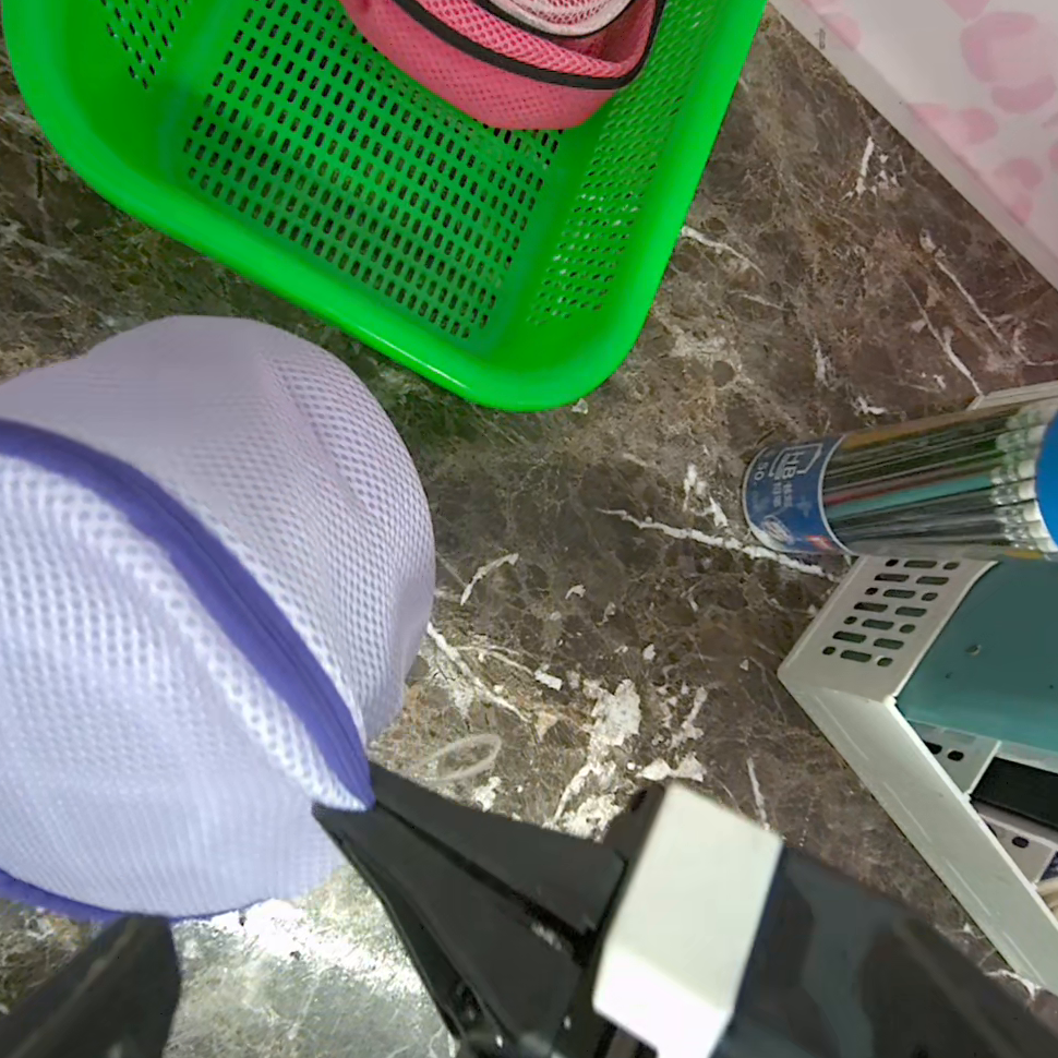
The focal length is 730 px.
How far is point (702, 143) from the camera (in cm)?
34.6
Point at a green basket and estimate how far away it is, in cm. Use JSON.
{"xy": [472, 244], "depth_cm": 40.4}
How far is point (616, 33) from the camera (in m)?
0.407
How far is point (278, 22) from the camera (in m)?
0.369
